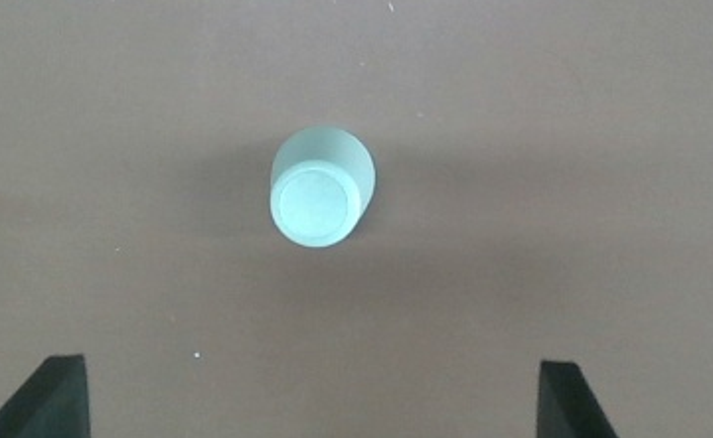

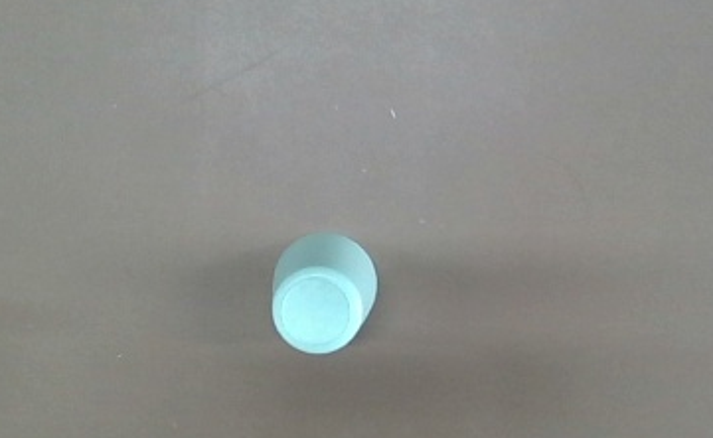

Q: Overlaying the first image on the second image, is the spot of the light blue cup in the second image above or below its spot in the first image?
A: below
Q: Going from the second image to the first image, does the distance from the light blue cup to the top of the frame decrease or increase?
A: decrease
